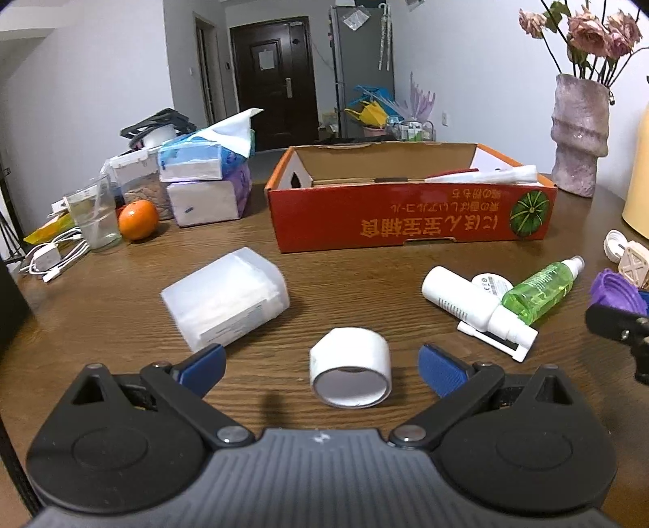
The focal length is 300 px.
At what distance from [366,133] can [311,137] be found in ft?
6.489

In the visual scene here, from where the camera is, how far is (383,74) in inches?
93.67

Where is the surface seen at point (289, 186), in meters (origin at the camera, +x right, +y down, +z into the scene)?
(-0.039, -0.098, 0.345)

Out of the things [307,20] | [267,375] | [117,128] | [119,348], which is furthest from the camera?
[307,20]

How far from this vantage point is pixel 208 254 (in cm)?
32.8

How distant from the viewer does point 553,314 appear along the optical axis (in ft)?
0.653

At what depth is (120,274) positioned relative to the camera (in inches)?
12.25

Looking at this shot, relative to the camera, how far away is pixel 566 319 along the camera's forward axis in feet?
0.627

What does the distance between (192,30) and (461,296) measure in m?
3.488

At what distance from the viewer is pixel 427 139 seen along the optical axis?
1.753m

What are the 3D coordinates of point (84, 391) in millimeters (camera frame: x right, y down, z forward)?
(-74, 38, 67)

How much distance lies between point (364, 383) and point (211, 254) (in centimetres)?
24.2

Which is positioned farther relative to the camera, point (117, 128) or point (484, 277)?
point (117, 128)

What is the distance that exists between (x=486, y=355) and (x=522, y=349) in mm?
26

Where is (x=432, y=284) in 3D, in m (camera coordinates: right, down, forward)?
(0.081, 0.010, 0.215)

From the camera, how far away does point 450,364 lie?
105mm

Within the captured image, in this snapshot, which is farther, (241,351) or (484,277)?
(484,277)

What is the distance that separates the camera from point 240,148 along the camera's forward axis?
0.385m

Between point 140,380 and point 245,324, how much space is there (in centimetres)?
12.4

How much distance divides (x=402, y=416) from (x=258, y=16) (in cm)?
482.2

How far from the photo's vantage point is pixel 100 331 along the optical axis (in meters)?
0.228

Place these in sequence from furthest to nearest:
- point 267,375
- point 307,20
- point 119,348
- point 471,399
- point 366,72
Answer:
point 307,20 > point 366,72 > point 119,348 > point 267,375 > point 471,399

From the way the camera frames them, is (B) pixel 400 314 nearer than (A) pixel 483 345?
No
